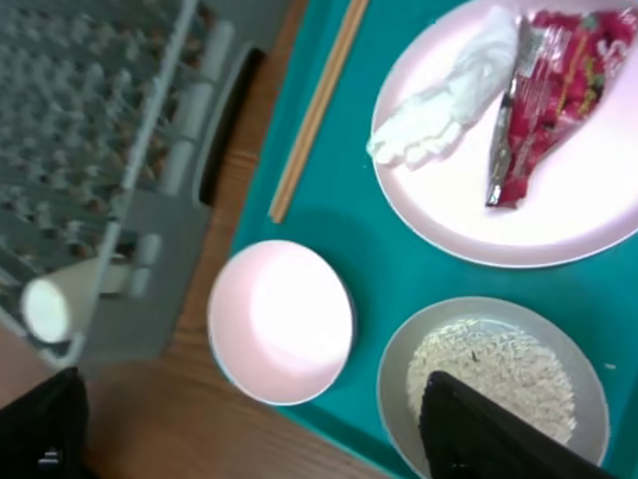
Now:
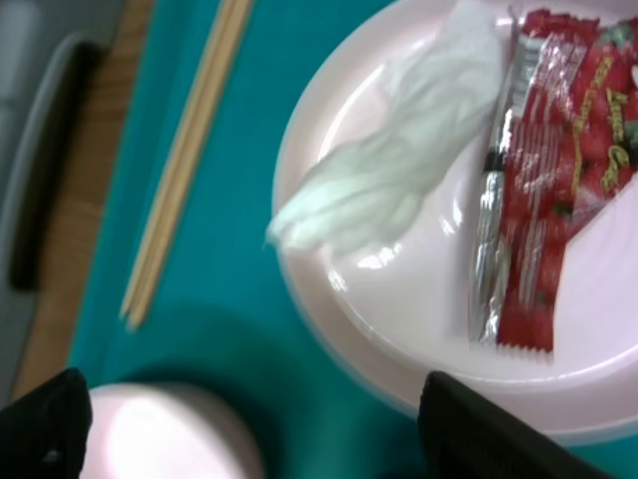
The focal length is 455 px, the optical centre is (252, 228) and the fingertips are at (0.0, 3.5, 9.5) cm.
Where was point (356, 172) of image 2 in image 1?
[419, 108]
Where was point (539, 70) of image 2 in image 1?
[543, 47]
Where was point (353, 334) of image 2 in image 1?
[417, 216]
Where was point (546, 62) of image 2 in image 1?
[546, 42]
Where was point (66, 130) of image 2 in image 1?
[237, 105]
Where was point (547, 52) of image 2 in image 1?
[548, 36]
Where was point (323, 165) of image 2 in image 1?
[400, 106]
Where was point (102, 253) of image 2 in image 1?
[259, 175]
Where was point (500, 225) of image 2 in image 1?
[507, 137]
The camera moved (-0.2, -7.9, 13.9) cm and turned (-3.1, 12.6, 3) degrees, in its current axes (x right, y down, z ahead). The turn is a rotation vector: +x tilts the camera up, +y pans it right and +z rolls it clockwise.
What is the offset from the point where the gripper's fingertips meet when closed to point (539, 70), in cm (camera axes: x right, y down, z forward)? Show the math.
Same point in image 1: (543, 47)
Lens distortion: small
Corrected for the turn = (543, 47) rotated by (3.1, -12.6, -3) degrees = (413, 27)
Shift in x = 413 - 539 = -126 px
Pixels from centre = 413 - 252 = 161 px
Depth = (focal length × move right - pixels from centre × move ahead) / shift = (455 × (-0.2) - 161 × 13.9) / (-126) = (-91 - 2237.9) / (-126) = -2328.9 / (-126) = 18.5 cm
Right of the camera ≈ 11.8 cm
Down from the camera ≈ -6.5 cm
From the fingertips = (right, down, depth) - fingertips = (11.8, -6.5, 18.5) - (0.0, 3.5, 9.5) = (11.8, -10.0, 9.0) cm
Between the fingers? no
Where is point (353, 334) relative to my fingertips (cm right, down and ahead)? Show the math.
Same point in image 1: (417, 216)
Lens distortion: small
Corrected for the turn = (417, 216) rotated by (3.1, -12.6, -3) degrees = (309, 187)
Shift in y = 187 - 334 = -147 px
Pixels from centre = 187 - 228 = -41 px
Depth = (focal length × move down - pixels from centre × move ahead) / shift = (455 × (-7.9) - (-41) × 13.9) / (-147) = (-3594.5 - (-569.9)) / (-147) = -3024.6 / (-147) = 20.6 cm
Right of the camera = (x - centre x) × depth / focal length = (353 - 252) × 20.6 / 455 = 4.6 cm
Down from the camera = (y - centre y) × depth / focal length = (334 - 228) × 20.6 / 455 = 4.8 cm
From the fingertips = (right, down, depth) - fingertips = (4.6, 4.8, 20.6) - (0.0, 3.5, 9.5) = (4.6, 1.3, 11.1) cm
Between the fingers? no
